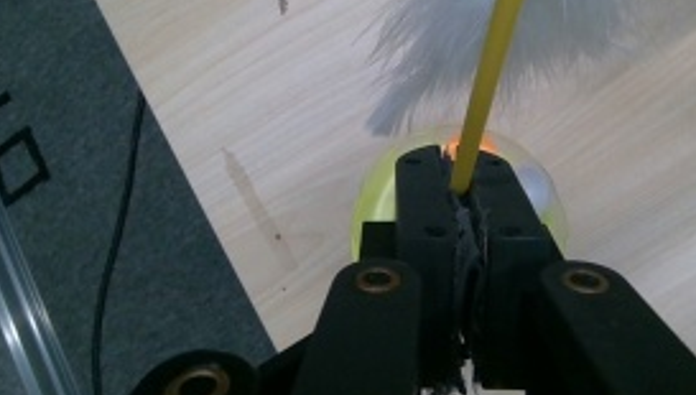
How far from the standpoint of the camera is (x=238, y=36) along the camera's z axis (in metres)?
0.37

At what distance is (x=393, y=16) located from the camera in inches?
13.70

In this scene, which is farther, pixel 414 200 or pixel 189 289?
pixel 189 289

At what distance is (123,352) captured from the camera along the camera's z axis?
1092mm

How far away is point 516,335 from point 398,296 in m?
0.02

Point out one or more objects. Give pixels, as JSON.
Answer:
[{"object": "yellow wire", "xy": [498, 26]}]

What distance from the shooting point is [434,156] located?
13.7 cm

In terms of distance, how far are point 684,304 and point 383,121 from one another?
20.5 cm

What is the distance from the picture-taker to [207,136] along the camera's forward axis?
372 mm

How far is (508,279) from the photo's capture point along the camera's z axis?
3.29 inches

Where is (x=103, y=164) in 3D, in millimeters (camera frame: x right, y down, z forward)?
(-472, -66, 1120)

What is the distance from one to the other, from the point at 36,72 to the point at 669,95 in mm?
1206

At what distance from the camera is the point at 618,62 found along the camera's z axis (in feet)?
1.03

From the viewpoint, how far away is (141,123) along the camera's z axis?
1.11 metres

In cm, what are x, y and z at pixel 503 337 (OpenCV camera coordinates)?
(2.4, 2.2, 8.5)

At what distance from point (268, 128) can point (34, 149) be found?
981mm

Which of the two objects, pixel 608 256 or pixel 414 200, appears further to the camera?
pixel 608 256

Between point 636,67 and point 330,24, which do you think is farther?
point 330,24
